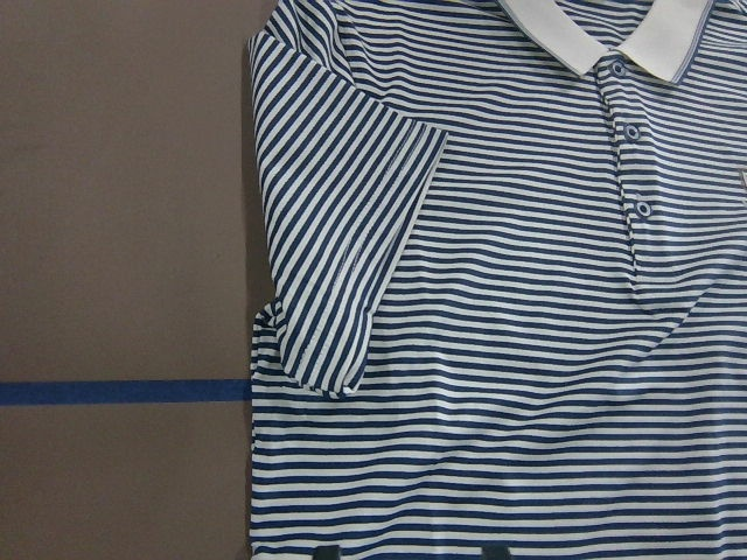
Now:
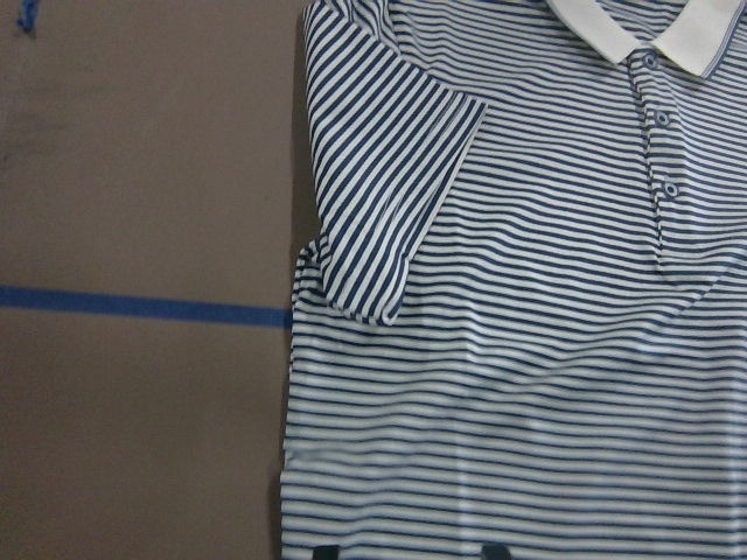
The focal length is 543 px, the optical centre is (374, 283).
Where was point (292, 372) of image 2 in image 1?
[254, 451]
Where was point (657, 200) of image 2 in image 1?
[630, 221]
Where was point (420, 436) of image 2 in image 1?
[393, 509]
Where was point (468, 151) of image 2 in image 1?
[430, 184]
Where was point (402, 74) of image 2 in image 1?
[356, 106]
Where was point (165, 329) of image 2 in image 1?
[112, 416]
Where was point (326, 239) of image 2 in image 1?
[280, 305]
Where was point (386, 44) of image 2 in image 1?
[338, 73]
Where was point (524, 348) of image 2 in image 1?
[497, 398]
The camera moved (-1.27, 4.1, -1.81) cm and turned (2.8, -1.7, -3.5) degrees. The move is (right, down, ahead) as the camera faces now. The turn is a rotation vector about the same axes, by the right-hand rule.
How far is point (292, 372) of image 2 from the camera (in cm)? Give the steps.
In image 1: (254, 451)
Lens distortion: small
With the camera's turn undone = (254, 451) rotated by (-2.8, 1.7, 3.5) degrees = (258, 472)
Parallax in y = 472 - 372 = 100 px
Pixels from centre = 472 - 283 = 189 px
Depth = (focal length * move down - pixels from centre * move ahead) / parallax = (543 * 4.1 - 189 * (-1.81)) / 100 = (2226.3 - (-342.09)) / 100 = 2568.39 / 100 = 25.7 cm
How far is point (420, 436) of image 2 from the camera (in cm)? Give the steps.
In image 1: (393, 509)
Lens distortion: small
With the camera's turn undone = (393, 509) rotated by (-2.8, 1.7, 3.5) degrees = (395, 542)
Parallax in y = 542 - 436 = 106 px
Pixels from centre = 542 - 283 = 259 px
Depth = (focal length * move down - pixels from centre * move ahead) / parallax = (543 * 4.1 - 259 * (-1.81)) / 106 = (2226.3 - (-468.79)) / 106 = 2695.09 / 106 = 25.4 cm
